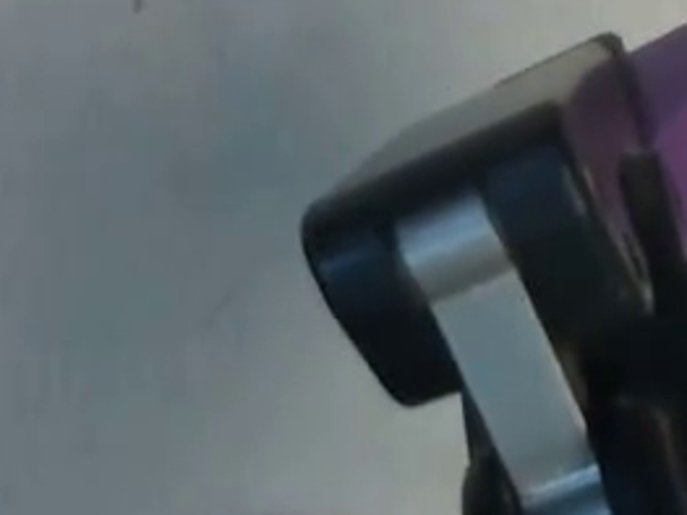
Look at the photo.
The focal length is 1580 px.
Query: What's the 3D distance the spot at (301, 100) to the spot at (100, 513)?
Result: About 14.1 centimeters
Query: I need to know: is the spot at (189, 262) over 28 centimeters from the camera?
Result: Yes
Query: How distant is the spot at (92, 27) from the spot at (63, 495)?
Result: About 14.1 centimeters
